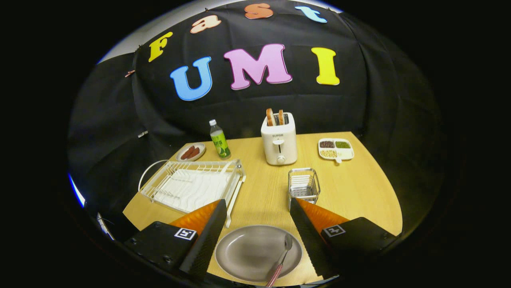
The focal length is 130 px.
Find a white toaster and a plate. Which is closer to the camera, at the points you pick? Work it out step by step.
White toaster: pixel (279, 135), depth ≈ 41.6 cm
Plate: pixel (199, 144), depth ≈ 75.0 cm
Depths: 41.6 < 75.0
Closer to the camera: white toaster
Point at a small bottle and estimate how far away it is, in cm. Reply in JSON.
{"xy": [217, 132], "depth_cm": 52.8}
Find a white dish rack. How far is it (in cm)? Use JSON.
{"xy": [189, 184], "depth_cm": 46.1}
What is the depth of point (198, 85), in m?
0.634
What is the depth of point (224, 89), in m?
0.648
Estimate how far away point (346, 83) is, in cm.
56.5
